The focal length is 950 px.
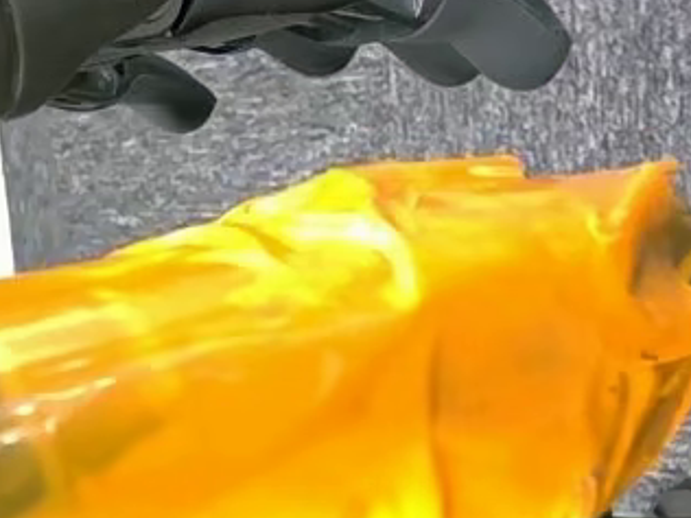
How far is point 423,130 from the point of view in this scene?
0.809m

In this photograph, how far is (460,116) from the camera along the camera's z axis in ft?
2.590

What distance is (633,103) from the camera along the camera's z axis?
70.4 cm

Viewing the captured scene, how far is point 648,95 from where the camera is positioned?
2.286 feet
